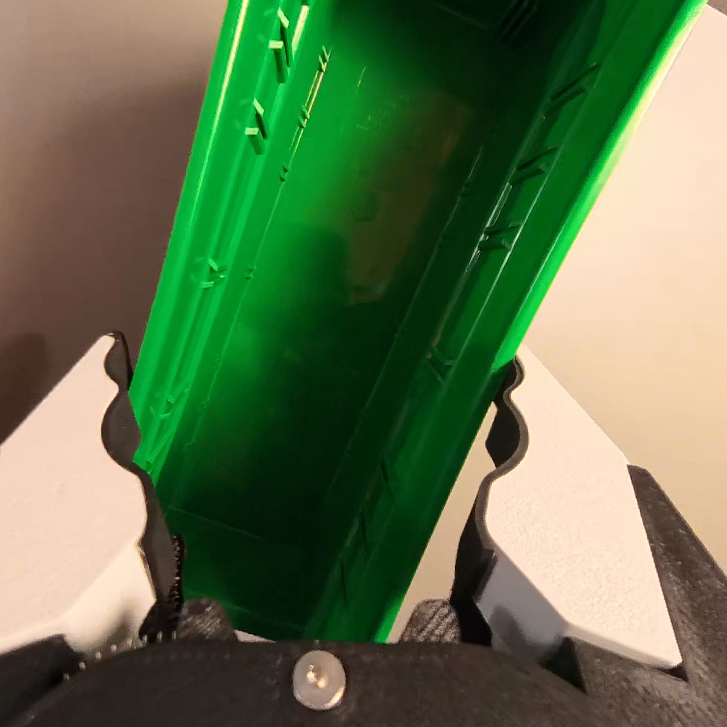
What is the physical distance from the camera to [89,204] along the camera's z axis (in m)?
0.275

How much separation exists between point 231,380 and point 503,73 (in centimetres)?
17.3

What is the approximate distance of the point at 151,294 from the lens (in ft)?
0.956

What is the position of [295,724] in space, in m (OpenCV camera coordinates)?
(-0.008, 0.038, 0.046)

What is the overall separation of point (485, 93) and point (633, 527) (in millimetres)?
181

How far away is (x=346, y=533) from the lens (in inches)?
7.72

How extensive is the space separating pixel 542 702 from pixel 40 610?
6.3cm

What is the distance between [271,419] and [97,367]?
11.1 cm

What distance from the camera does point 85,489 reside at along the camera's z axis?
0.072m

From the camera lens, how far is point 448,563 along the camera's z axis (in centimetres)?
35.7

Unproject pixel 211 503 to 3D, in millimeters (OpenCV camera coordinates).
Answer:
(-74, 67, 208)

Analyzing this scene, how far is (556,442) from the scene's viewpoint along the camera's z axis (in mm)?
94

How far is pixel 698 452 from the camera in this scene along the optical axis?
0.354 metres

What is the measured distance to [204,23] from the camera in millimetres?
261

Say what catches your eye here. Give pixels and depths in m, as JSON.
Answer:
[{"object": "top bin", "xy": [393, 239], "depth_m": 0.202}]
